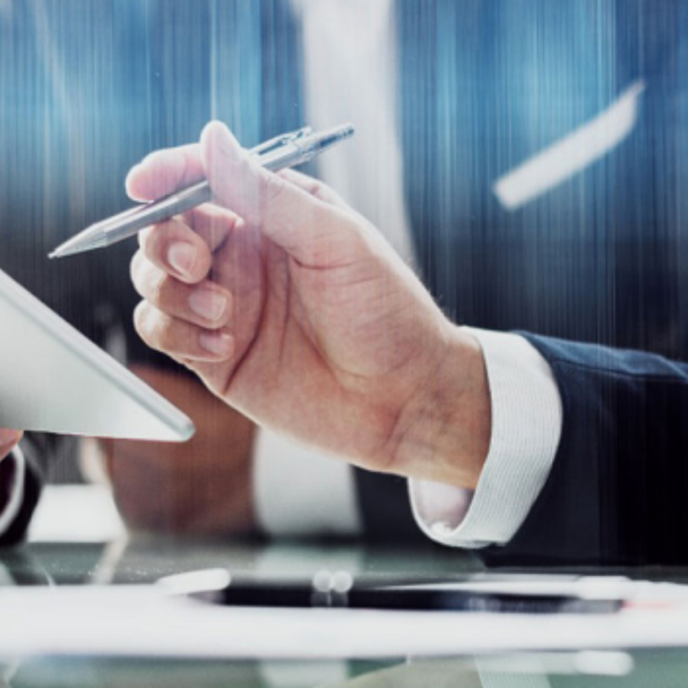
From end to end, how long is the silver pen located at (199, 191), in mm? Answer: Best guess, 128 mm.
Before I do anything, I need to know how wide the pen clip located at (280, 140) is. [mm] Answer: I'd put it at 4 mm.
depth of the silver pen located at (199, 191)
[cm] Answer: 60.1 cm, roughly.
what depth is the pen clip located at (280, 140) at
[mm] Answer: Close to 632 mm.
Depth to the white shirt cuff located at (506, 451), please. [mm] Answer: Looks like 612 mm.
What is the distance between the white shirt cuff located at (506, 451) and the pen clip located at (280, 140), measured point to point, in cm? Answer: Straight line: 15.4 cm.
